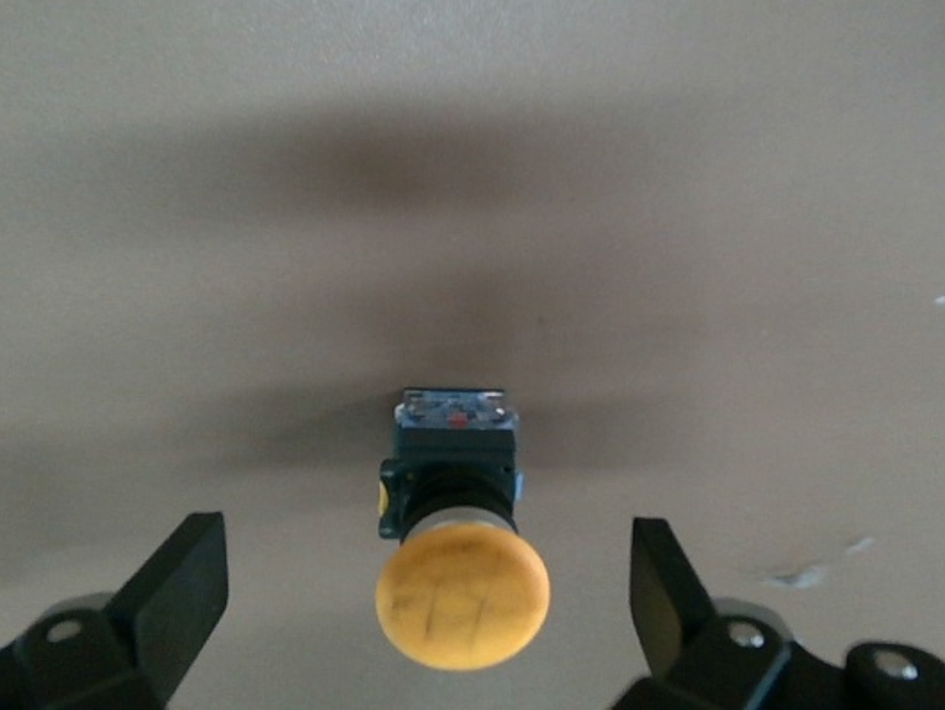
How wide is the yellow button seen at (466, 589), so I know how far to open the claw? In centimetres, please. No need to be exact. Looks like 4cm.
